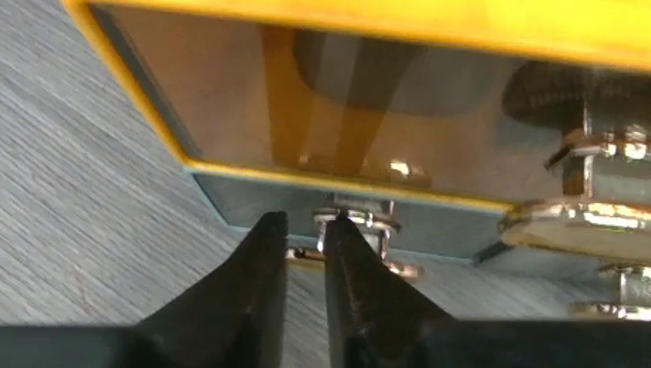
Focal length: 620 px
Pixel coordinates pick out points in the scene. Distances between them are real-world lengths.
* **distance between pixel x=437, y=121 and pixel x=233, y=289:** 1.6 inches
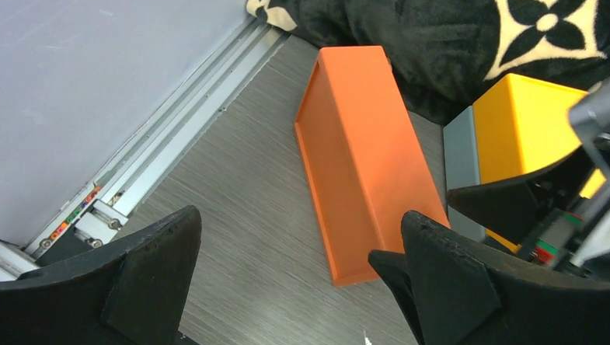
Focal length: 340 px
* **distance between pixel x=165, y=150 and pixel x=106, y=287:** 16.1 inches
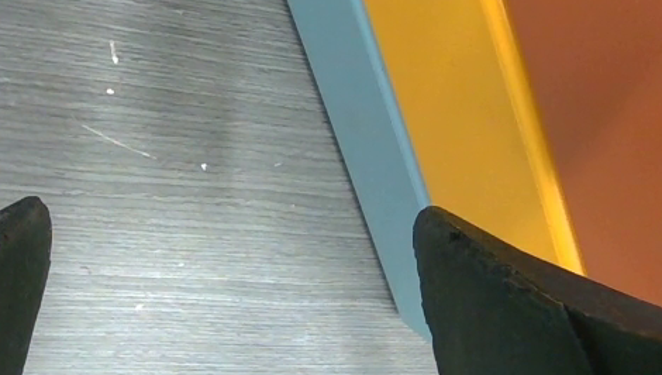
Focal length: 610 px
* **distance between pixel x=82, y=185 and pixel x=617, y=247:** 8.2 inches
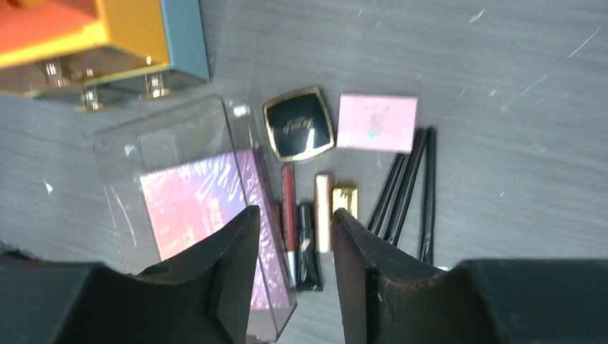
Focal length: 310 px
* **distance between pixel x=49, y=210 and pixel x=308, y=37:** 15.8 inches
